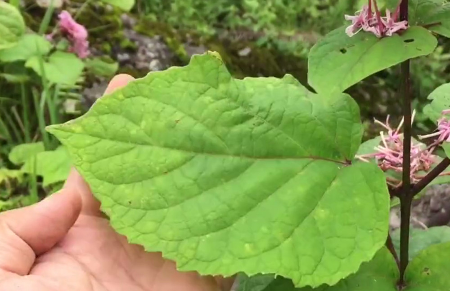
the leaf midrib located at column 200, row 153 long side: 163 millimeters
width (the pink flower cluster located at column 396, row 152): 49 millimeters
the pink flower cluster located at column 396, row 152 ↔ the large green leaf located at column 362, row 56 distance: 118 millimeters
